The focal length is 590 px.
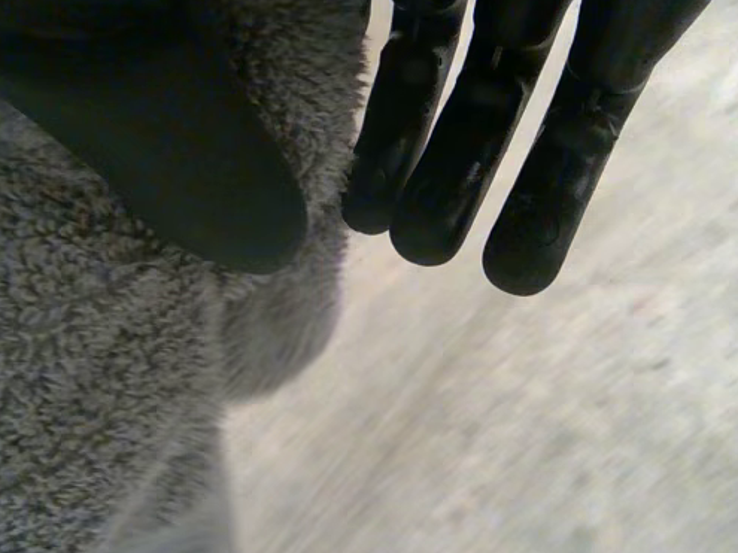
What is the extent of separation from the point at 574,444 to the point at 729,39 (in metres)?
0.522

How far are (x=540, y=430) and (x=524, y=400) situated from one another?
0.103 feet

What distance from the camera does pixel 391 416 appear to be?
23.21 inches

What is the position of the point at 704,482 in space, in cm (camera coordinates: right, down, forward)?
(28.3, 17.4, 50.4)

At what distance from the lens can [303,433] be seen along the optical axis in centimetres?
60.1

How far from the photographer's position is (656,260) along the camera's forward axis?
1.981 ft

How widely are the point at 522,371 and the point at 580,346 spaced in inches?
2.41

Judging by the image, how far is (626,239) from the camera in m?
0.622

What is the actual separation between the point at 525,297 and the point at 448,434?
164 millimetres

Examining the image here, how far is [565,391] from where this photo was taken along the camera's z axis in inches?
22.18

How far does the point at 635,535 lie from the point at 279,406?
350 mm

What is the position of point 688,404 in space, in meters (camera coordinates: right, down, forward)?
(0.285, 0.115, 0.535)

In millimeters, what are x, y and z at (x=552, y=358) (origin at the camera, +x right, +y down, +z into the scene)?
(178, 80, 581)

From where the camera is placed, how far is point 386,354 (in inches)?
24.46

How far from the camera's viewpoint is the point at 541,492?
52.7 cm

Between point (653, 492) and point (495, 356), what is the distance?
0.178 meters

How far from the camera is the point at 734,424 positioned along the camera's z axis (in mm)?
519

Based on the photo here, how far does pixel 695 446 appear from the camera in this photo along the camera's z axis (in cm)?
51.8
